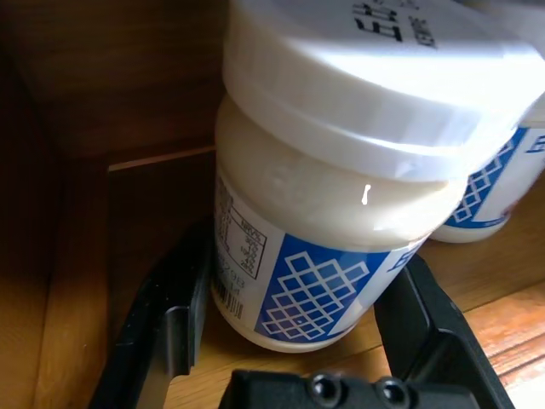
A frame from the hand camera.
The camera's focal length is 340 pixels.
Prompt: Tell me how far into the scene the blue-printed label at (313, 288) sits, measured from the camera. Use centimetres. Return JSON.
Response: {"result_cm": 7.4}

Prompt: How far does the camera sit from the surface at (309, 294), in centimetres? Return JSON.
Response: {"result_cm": 7.5}

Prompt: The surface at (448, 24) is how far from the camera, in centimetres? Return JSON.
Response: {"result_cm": 6.1}

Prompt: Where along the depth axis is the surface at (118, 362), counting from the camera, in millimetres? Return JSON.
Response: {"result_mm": 62}

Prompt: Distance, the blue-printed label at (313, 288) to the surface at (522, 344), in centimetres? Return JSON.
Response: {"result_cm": 9.0}

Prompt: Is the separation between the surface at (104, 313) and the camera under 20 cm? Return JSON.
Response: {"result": true}

